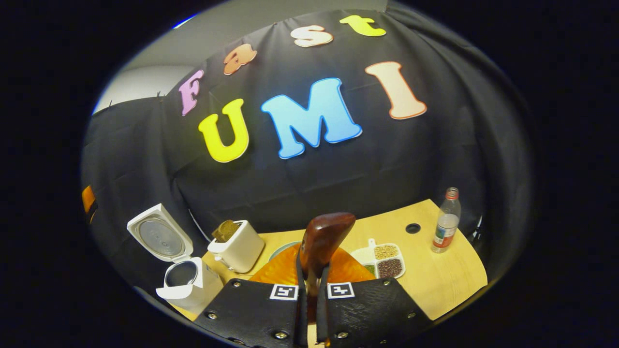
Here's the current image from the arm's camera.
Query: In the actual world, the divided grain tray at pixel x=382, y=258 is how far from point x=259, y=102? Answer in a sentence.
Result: In the real scene, the divided grain tray at pixel x=382, y=258 and point x=259, y=102 are separated by 77.4cm, point to point.
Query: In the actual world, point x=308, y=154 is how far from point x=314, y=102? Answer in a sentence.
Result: In the real scene, point x=308, y=154 and point x=314, y=102 are separated by 23.1cm, point to point.
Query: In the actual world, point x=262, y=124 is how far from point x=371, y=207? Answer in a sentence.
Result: In the real scene, point x=262, y=124 and point x=371, y=207 are separated by 58.8cm, point to point.
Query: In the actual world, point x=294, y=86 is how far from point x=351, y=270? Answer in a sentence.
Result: In the real scene, point x=294, y=86 and point x=351, y=270 are separated by 65.3cm, point to point.
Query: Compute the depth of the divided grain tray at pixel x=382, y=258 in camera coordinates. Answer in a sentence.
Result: The divided grain tray at pixel x=382, y=258 has a depth from the camera of 34.1cm.
